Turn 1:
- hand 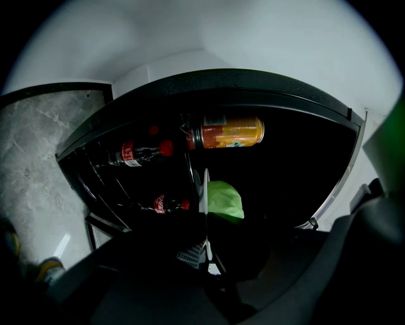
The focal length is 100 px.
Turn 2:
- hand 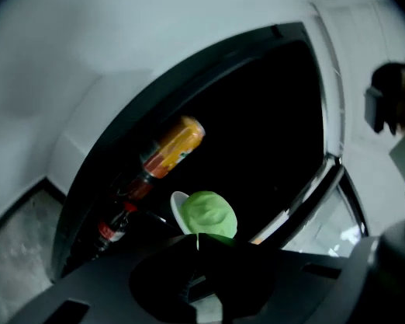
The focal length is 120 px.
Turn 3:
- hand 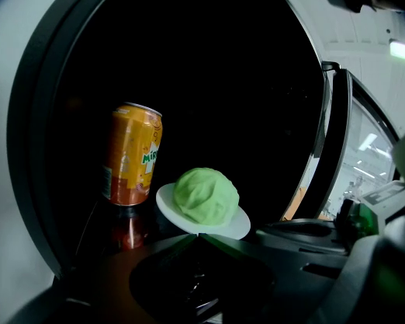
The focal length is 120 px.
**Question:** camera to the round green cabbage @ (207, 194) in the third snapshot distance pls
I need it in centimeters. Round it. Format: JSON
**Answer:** {"result_cm": 14}

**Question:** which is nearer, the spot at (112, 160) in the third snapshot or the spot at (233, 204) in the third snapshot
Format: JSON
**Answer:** {"result": "spot at (112, 160) in the third snapshot"}

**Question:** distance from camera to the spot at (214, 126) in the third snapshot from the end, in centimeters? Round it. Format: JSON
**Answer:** {"result_cm": 12}

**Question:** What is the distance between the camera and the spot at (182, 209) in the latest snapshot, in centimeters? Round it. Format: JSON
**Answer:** {"result_cm": 14}

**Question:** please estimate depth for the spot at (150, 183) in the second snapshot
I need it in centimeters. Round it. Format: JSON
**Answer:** {"result_cm": 18}

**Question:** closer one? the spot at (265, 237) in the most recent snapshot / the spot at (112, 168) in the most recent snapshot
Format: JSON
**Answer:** {"result": "spot at (112, 168) in the most recent snapshot"}

